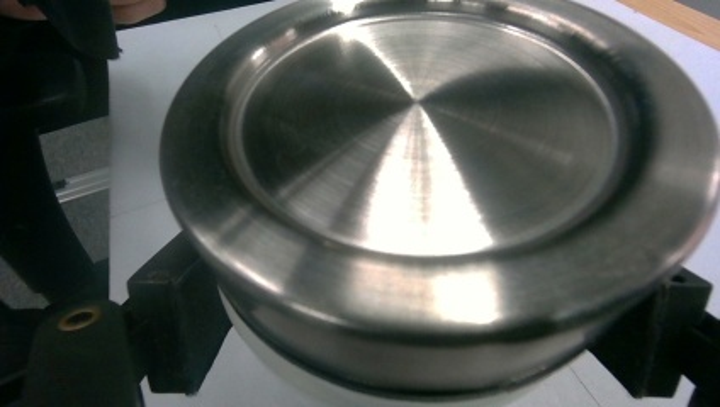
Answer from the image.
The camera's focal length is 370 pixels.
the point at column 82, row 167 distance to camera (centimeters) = 132.6
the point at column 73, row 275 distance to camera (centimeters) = 47.8
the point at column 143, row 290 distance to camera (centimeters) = 6.7
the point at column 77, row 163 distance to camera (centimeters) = 133.5
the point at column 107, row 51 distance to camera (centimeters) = 10.3
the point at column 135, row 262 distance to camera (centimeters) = 21.4
